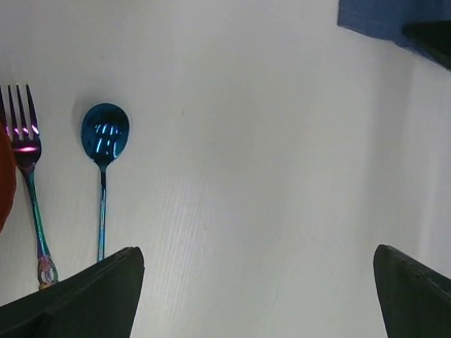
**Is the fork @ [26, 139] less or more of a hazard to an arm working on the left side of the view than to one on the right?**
more

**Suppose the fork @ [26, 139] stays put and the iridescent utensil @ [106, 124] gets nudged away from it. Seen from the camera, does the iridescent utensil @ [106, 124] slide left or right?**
right

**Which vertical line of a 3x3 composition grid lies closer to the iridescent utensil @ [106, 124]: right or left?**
left

